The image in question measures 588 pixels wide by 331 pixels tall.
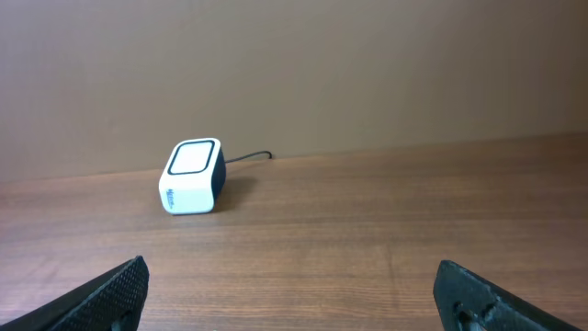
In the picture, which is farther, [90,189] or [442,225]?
[90,189]

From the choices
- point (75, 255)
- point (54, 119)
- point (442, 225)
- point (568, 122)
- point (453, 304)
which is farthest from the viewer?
point (54, 119)

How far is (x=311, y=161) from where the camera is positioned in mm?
616

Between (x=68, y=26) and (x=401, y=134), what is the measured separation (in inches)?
27.10

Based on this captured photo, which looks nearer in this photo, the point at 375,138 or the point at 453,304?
the point at 453,304

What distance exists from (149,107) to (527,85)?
2.444 ft

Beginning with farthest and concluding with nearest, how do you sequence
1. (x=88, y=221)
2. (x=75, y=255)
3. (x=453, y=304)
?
(x=88, y=221) > (x=75, y=255) > (x=453, y=304)

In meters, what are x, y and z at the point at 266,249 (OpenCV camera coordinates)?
(-0.032, 0.112, 0.390)

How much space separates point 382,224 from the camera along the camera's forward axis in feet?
1.326

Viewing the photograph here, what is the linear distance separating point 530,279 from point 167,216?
489mm

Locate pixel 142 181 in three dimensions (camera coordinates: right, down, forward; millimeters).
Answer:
(-319, 37, 638)

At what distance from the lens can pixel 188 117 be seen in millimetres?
631

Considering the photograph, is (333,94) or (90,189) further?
(90,189)

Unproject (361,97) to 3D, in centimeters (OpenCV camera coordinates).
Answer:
(13.7, -13.2, 58.3)

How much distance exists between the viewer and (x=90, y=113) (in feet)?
2.115

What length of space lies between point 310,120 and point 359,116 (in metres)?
0.098

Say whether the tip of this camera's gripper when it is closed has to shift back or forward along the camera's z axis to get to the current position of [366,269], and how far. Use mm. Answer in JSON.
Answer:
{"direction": "forward", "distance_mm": 240}

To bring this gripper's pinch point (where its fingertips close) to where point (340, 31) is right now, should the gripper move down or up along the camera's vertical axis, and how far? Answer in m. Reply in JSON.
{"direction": "up", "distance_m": 0.273}

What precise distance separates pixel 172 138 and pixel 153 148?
55 millimetres

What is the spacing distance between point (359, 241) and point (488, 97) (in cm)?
41.0

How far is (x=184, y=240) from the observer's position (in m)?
0.431

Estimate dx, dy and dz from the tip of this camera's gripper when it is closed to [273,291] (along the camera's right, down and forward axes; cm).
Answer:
(-2.0, 10.4, 23.2)

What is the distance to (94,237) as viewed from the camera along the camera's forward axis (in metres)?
0.468

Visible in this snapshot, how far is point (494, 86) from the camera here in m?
0.554

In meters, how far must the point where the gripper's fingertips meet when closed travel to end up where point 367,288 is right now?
0.251

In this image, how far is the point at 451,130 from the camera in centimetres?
59.7

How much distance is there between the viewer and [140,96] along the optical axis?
619mm
